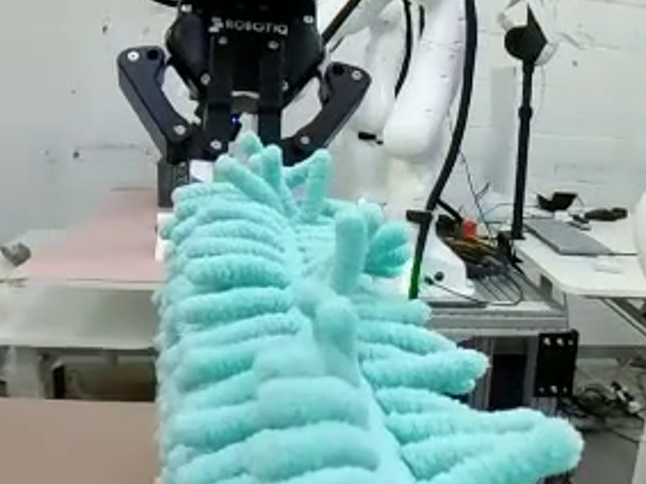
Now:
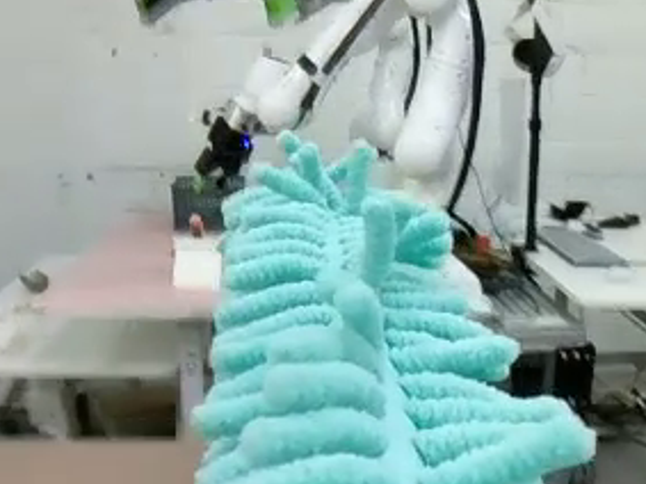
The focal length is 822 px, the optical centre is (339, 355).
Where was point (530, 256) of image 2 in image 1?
[516, 244]
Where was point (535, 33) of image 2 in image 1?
[528, 20]
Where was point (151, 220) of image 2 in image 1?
[137, 197]
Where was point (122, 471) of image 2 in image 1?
[88, 431]
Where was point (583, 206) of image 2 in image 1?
[570, 198]
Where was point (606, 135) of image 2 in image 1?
[596, 129]
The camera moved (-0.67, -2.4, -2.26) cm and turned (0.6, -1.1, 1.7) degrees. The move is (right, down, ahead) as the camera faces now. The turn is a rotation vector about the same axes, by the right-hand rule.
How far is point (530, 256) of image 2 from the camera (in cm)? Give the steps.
Match in image 1: (516, 244)
Lens distortion: small
Corrected for the turn = (516, 244) rotated by (-0.6, 1.1, -1.7) degrees = (529, 247)
Shift in y = 247 - 256 = -9 px, too small to triangulate
Depth ~ 197.7 cm
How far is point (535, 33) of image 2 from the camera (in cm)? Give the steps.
Match in image 1: (528, 20)
Lens distortion: too large to triangulate
Depth ~ 193.5 cm
